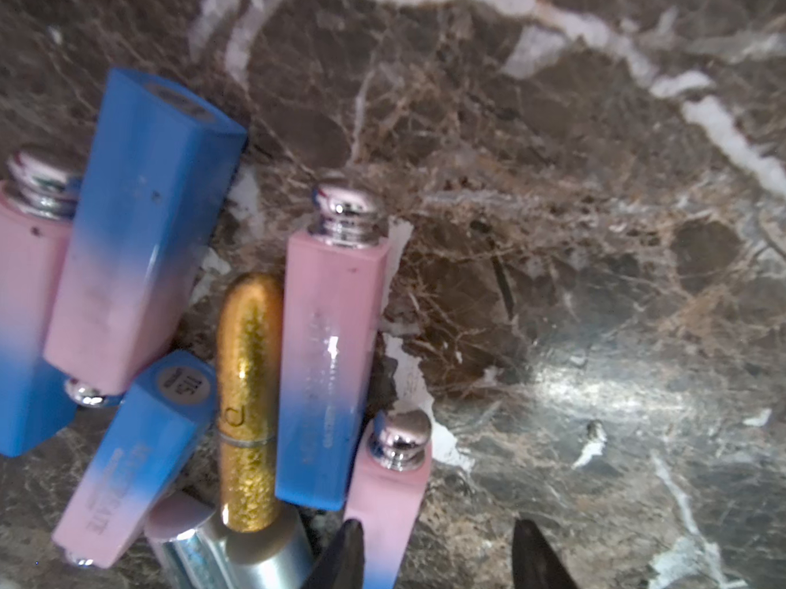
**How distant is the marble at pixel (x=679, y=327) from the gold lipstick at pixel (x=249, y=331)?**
The distance is about 10.8 cm.

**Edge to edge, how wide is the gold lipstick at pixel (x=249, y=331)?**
1.4 cm or so.

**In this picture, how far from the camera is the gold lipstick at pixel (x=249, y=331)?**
It's roughly 9.2 cm from the lens.

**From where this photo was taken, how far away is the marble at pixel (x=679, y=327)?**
The camera is 10.2 cm from the marble at pixel (x=679, y=327).

